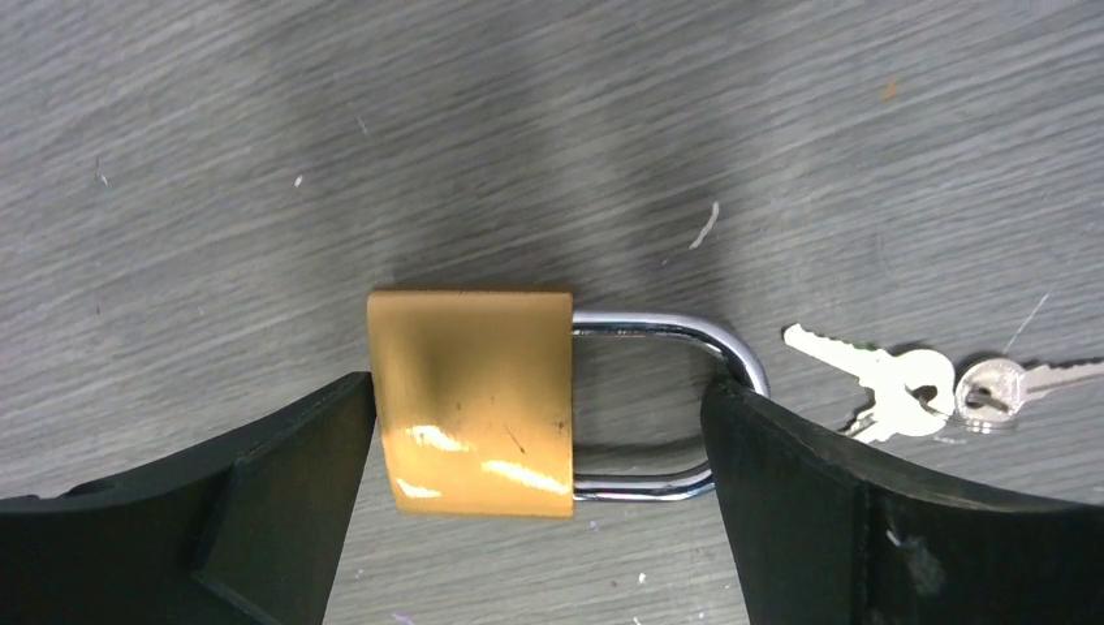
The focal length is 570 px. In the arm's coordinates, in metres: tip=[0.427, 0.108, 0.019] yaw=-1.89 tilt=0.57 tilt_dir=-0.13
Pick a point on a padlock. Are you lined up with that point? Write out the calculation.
Padlock: at (469, 348)
Spot straight below the gripper: (533, 387)
Gap right in the image ≈ -0.014 m
Gap up in the image ≈ 0.016 m
Image right, in the arm's axes = (cos(yaw), sin(yaw)) = (cos(-1.89), sin(-1.89)) = (-0.314, -0.949)
Image up, in the arm's axes = (-sin(yaw), cos(yaw)) = (0.949, -0.314)
Move = gap right × image right + gap up × image up = -0.014 × (-0.314, -0.949) + 0.016 × (0.949, -0.314) = (0.020, 0.008) m
Target = tip + move = (0.427, 0.108) + (0.020, 0.008) = (0.447, 0.116) m
Distance to move = √(0.020² + 0.008²) = 0.022 m
Lined up (within 0.02 m)? 0.022 ≥ 0.02, so no
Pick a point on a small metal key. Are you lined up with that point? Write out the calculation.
Small metal key: at (999, 387)
Spot straight below the gripper: (533, 387)
Gap right in the image ≈ 0.116 m
Gap up in the image ≈ 0.005 m
Image right, in the arm's axes = (cos(yaw), sin(yaw)) = (cos(-1.89), sin(-1.89)) = (-0.314, -0.949)
Image up, in the arm's axes = (-sin(yaw), cos(yaw)) = (0.949, -0.314)
Move = gap right × image right + gap up × image up = 0.116 × (-0.314, -0.949) + 0.005 × (0.949, -0.314) = (-0.032, -0.112) m
Target = tip + move = (0.427, 0.108) + (-0.032, -0.112) = (0.395, -0.004) m
Distance to move = √((-0.032)² + (-0.112)²) = 0.116 m
Lined up (within 0.02 m)? 0.116 ≥ 0.02, so no
